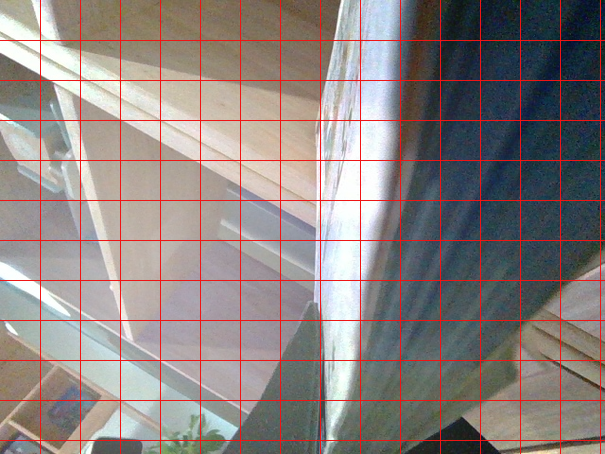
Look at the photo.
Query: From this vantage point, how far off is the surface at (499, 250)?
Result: Around 6.5 centimeters.
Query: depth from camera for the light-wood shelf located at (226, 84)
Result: About 26.4 centimeters.
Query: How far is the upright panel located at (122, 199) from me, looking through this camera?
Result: Its depth is about 40.2 centimeters.
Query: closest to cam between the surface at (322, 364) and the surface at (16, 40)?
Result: The surface at (322, 364), I think.
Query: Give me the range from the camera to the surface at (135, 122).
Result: It's roughly 25.5 centimeters from the lens.
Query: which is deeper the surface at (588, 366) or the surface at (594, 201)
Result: Probably the surface at (588, 366).
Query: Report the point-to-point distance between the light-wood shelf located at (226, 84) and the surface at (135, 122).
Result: I'd say 6.7 centimeters.
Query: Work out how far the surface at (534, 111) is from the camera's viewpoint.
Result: It's about 5.9 centimeters away.
